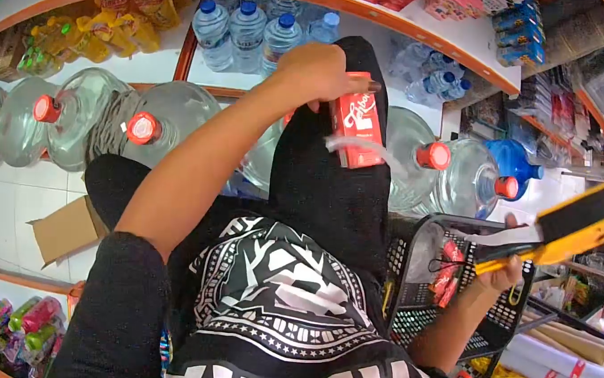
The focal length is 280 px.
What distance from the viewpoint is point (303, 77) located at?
9.55 inches

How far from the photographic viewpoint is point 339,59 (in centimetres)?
26.3

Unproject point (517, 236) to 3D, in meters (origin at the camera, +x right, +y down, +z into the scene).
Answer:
(0.243, 0.045, 0.235)

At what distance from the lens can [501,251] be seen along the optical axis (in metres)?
0.251

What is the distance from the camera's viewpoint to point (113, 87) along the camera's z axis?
0.517m

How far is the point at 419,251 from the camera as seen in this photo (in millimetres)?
822

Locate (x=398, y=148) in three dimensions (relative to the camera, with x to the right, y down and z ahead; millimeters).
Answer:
(284, -124, 777)

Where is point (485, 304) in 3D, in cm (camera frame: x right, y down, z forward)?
(26.5, 15.8, 30.3)

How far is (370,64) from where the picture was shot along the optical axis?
40.7 centimetres

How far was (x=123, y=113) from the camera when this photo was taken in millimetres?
511

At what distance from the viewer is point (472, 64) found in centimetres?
51.4

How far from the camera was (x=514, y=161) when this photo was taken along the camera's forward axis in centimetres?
90.6
